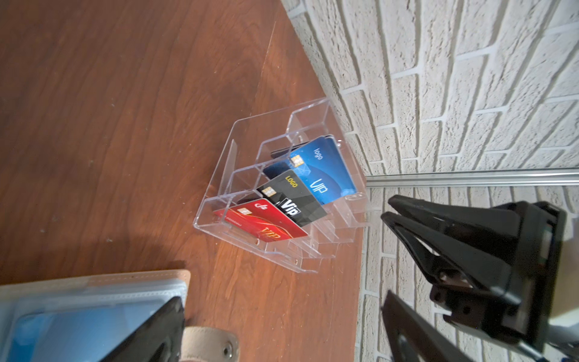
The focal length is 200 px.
Horizontal alignment with the red VIP card seen at (256, 216) requires moving which way, left or right? Left
Which way should you move, and how far in each direction, so you point directly at the black VIP card seen at (286, 191)? Report lengths in centimeters. Right by 0.2 cm; up by 0.7 cm
Still short of the black VIP card seen at (286, 191) after the jaws advance 20 cm straight ahead? Answer yes or no. No
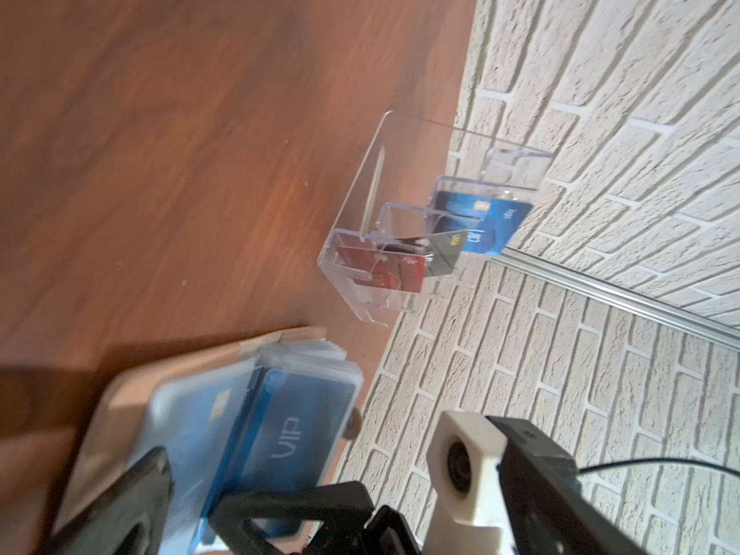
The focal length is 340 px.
Horizontal alignment with the blue credit card seen at (500, 215) requires moving which way, left or right? Right
Still short of the blue credit card seen at (500, 215) after the jaws advance 30 cm straight ahead? Answer yes or no. No
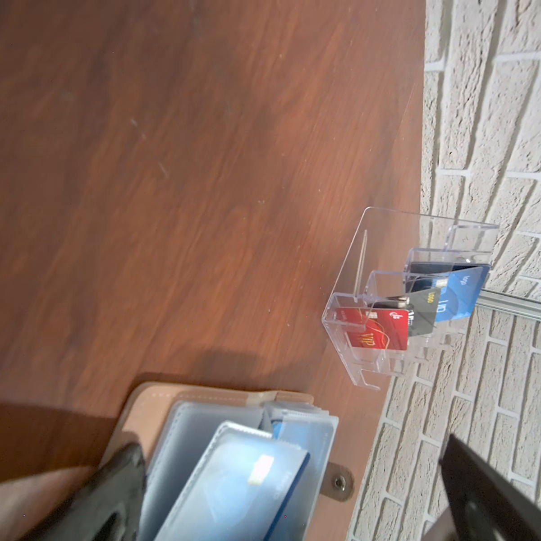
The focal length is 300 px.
Horizontal alignment with the red VIP card seen at (385, 335) requires moving which way, left or right? Right
Still short of the red VIP card seen at (385, 335) after the jaws advance 30 cm straight ahead? Answer yes or no. No
